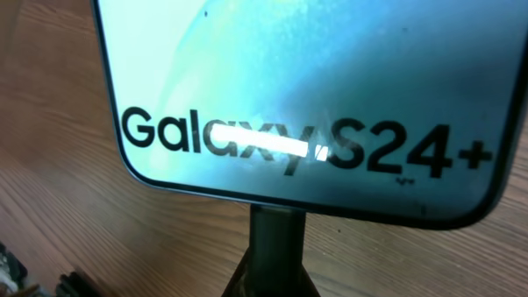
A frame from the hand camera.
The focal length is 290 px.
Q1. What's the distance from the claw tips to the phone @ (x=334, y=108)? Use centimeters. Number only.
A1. 6.4

